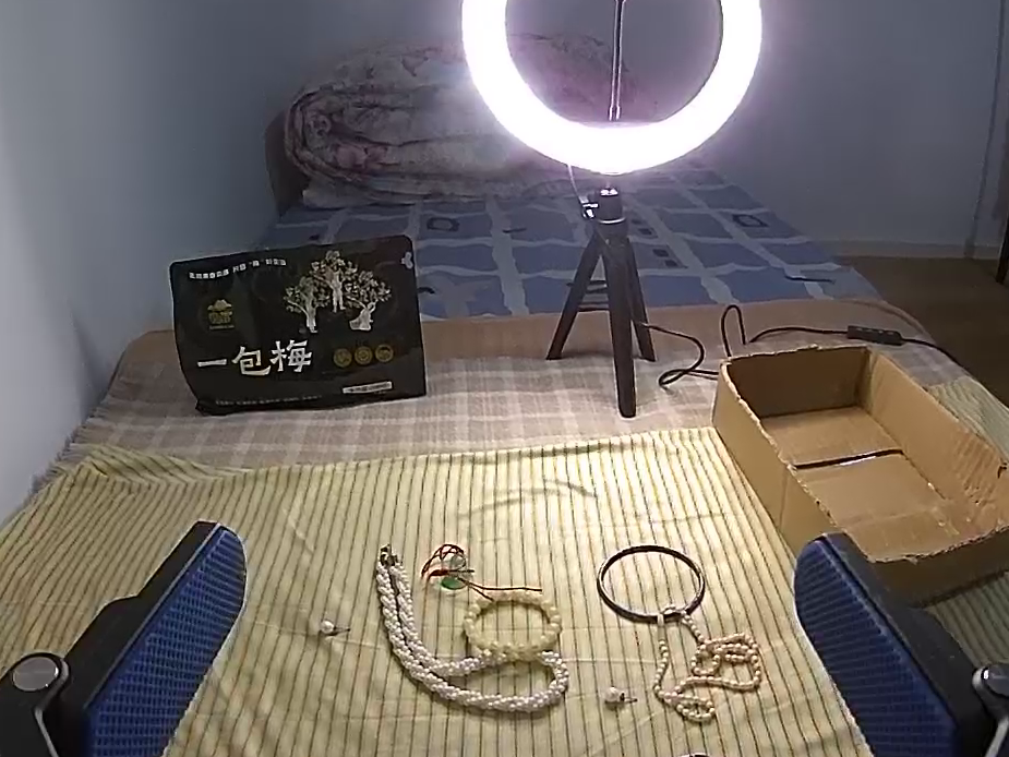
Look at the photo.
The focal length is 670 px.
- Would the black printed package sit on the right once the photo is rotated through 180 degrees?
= yes
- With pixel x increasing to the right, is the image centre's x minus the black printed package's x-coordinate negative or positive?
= positive
